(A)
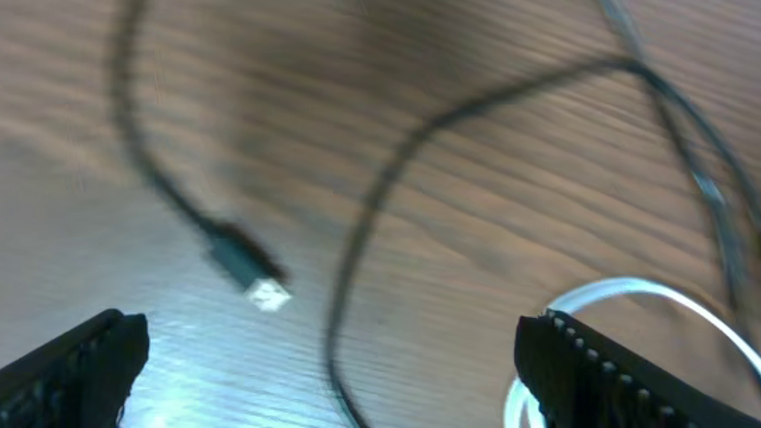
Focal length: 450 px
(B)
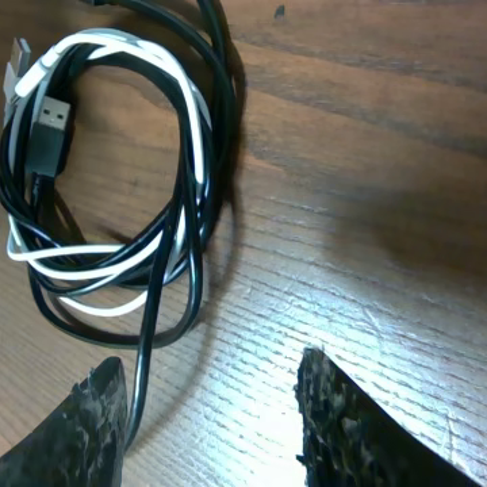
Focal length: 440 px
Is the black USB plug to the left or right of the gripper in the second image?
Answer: Left.
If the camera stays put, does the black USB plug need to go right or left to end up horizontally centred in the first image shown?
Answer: Right.
